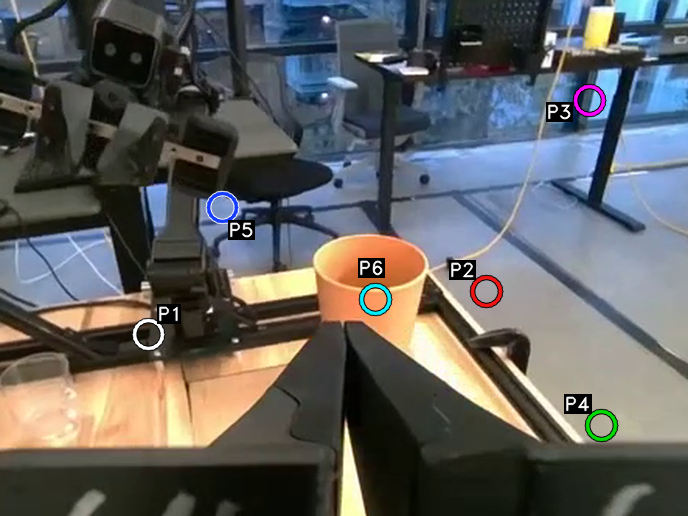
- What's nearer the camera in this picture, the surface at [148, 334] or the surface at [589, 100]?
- The surface at [148, 334]
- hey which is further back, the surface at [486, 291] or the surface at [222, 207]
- The surface at [222, 207]
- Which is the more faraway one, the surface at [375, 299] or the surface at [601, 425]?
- The surface at [601, 425]
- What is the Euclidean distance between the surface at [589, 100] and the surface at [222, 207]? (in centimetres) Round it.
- 332 cm
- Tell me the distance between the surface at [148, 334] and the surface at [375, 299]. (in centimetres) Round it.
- 48 cm
